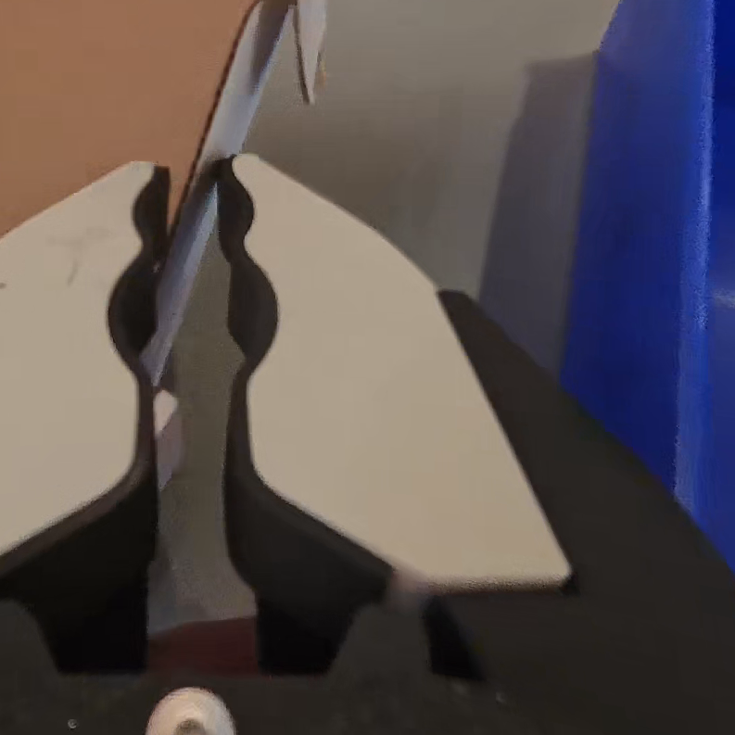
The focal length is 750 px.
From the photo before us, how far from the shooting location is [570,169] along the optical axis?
29.3cm

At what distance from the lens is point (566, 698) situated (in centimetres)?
6.6

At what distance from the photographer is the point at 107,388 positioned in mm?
78

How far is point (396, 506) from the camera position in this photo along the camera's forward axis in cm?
7.4

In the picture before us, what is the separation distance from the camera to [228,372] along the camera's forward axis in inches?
9.34

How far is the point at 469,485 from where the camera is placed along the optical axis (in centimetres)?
7.8
